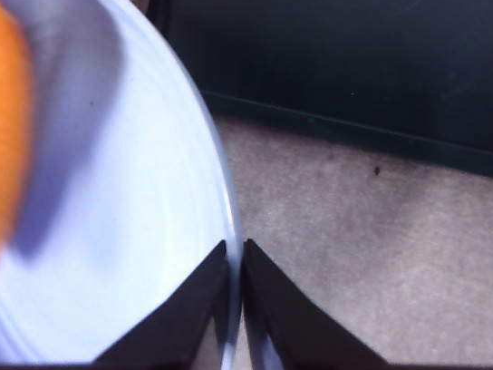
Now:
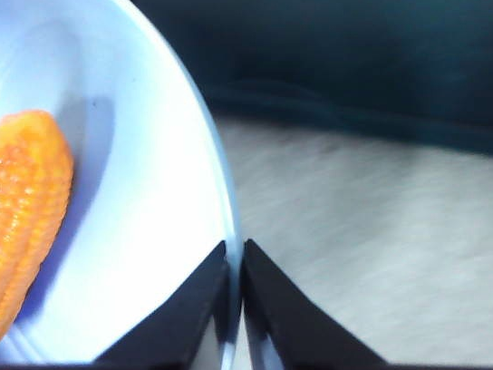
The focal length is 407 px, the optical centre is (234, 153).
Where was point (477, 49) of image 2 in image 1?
out of view
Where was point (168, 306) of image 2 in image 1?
on the gripper
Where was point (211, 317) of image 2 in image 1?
on the gripper
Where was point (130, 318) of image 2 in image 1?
hidden
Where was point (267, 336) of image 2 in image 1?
on the gripper
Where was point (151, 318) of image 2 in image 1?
on the gripper
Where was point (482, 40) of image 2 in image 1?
out of view
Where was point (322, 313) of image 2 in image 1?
on the gripper
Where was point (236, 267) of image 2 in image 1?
on the gripper
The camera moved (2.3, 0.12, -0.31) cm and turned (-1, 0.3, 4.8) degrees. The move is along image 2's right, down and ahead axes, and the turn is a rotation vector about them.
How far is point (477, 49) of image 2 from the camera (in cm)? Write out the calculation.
In image 1: out of view, so can't triangulate
Depth ≈ 17.3 cm
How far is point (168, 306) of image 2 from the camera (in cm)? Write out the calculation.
In image 1: it moves with the camera, so can't triangulate
Depth ≈ 8.2 cm
